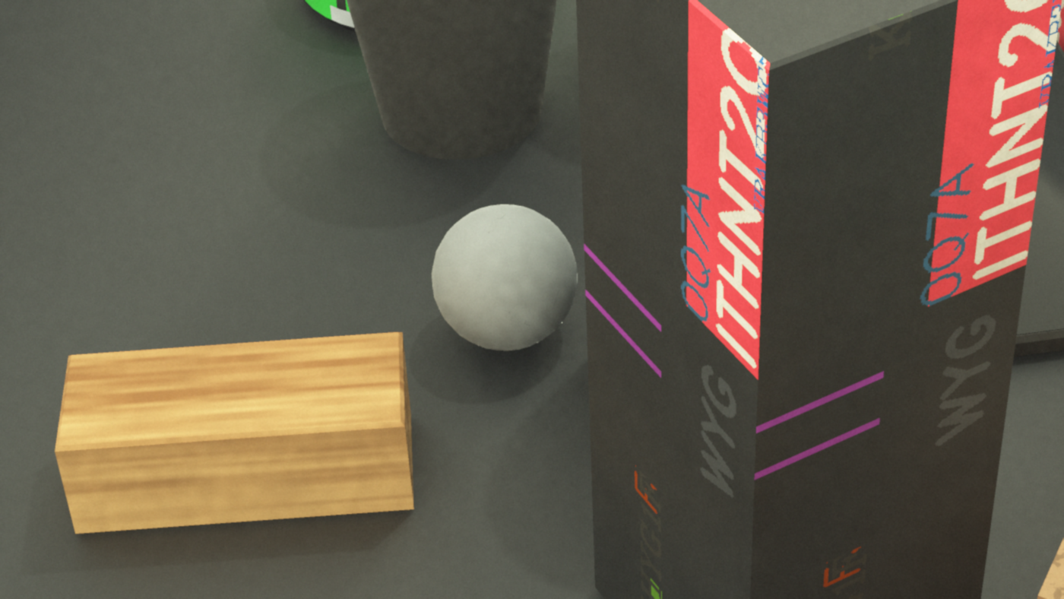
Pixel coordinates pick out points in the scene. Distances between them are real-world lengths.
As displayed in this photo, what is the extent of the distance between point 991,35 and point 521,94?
0.308 m

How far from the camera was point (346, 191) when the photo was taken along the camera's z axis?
2.382 ft

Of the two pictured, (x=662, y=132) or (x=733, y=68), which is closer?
(x=733, y=68)

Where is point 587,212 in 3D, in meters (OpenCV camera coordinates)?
(0.012, -0.020, 0.506)

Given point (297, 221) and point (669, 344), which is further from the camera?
point (297, 221)

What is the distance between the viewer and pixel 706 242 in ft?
1.498

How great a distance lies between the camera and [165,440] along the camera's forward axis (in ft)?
1.946

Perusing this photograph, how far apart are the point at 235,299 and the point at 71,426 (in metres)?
0.100

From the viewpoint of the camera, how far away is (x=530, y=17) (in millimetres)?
704

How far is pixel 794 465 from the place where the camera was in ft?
1.579

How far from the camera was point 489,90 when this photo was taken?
716 millimetres

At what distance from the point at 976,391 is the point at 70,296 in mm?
310

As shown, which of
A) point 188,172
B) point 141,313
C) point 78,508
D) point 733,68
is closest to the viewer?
point 733,68

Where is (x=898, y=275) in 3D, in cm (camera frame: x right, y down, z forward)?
(7.6, -0.5, 46.2)

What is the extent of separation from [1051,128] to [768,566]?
0.277 meters

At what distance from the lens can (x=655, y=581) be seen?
0.550m

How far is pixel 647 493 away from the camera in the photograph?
1.754 feet
